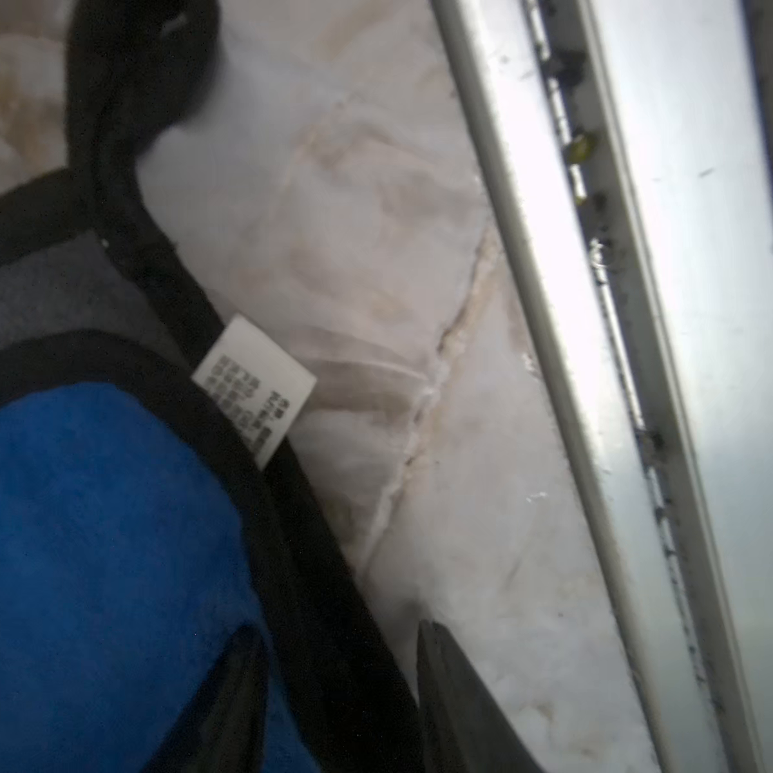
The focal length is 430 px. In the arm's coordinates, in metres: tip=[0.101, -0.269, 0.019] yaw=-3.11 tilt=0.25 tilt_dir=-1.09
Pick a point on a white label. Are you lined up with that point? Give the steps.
White label: pixel (252, 384)
Where the gripper would land: (349, 616)
Offset right in the picture ~ -0.019 m
Offset up in the picture ~ 0.054 m
Picture right, in the arm's axes = (cos(yaw), sin(yaw)) = (cos(-3.11), sin(-3.11)) = (-1.000, -0.032)
Picture up, in the arm's axes = (-sin(yaw), cos(yaw)) = (0.032, -1.000)
Move = offset right * picture right + offset up * picture up = -0.019 * (-1.000, -0.032) + 0.054 * (0.032, -1.000) = (0.021, -0.053) m
Goal = tip + move = (0.101, -0.269) + (0.021, -0.053) = (0.122, -0.322) m
Length of the move = sqrt(0.021**2 + (-0.053)**2) = 0.057 m
Lined up (within 0.02 m)? 0.057 >= 0.02, so no
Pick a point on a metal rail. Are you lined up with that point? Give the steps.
Metal rail: pixel (670, 334)
Where the gripper would land: (349, 616)
Offset right in the picture ~ 0.060 m
Offset up in the picture ~ 0.063 m
Picture right, in the arm's axes = (cos(yaw), sin(yaw)) = (cos(-3.11), sin(-3.11)) = (-1.000, -0.032)
Picture up, in the arm's axes = (-sin(yaw), cos(yaw)) = (0.032, -1.000)
Move = offset right * picture right + offset up * picture up = 0.060 * (-1.000, -0.032) + 0.063 * (0.032, -1.000) = (-0.058, -0.065) m
Goal = tip + move = (0.101, -0.269) + (-0.058, -0.065) = (0.043, -0.334) m
Length of the move = sqrt((-0.058)**2 + (-0.065)**2) = 0.087 m
Lined up (within 0.02 m)? 0.087 >= 0.02, so no
